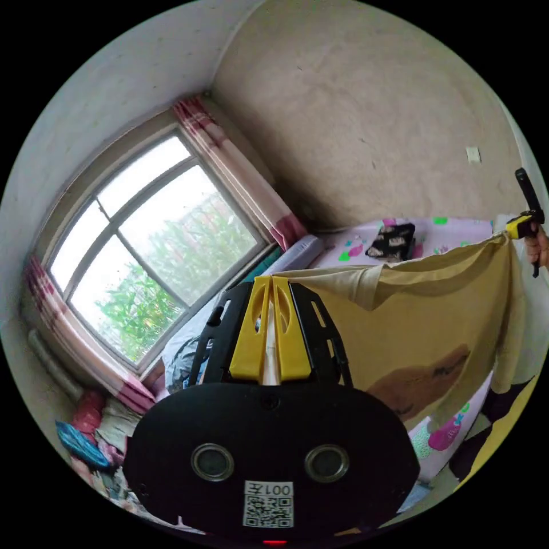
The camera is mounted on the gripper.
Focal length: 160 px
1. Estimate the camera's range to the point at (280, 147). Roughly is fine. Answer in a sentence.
Its depth is about 5ft.
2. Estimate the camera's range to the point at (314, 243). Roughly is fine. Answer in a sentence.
Its depth is about 5ft.
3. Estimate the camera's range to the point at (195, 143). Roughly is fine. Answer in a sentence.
Its depth is about 5ft.
